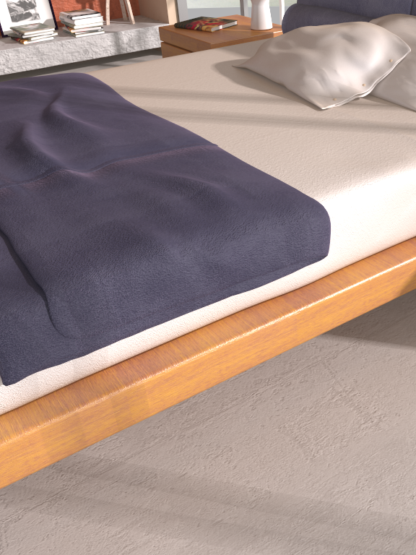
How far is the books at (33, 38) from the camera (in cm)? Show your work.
Edge pixels: (10, 37), (57, 35)
True size ≈ 37.1 cm
Size in pixels = √((57 − 10)² + (37 − 35)²) = 47 px
Focal length ≈ 640 px
Depth = focal length × true size ÷ size in pixels = 640 × 37.1 ÷ 47 = 505.2 cm
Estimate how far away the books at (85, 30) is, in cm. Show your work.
Edge pixels: (62, 29), (103, 30)
True size ≈ 33.8 cm
Size in pixels = √((103 − 62)² + (30 − 29)²) = 41 px
Depth = focal length × true size ÷ size in pixels = 640 × 33.8 ÷ 41 = 527.6 cm
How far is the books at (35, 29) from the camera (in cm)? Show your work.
Edge pixels: (12, 31), (53, 27)
True size ≈ 32.8 cm
Size in pixels = √((53 − 12)² + (31 − 27)²) = 41 px
Depth = focal length × true size ÷ size in pixels = 640 × 32.8 ÷ 41 = 512.0 cm
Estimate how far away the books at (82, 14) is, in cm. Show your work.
Edge pixels: (58, 17), (99, 12)
True size ≈ 33.5 cm
Size in pixels = √((99 − 58)² + (17 − 12)²) = 41 px
Depth = focal length × true size ÷ size in pixels = 640 × 33.5 ÷ 41 = 522.9 cm
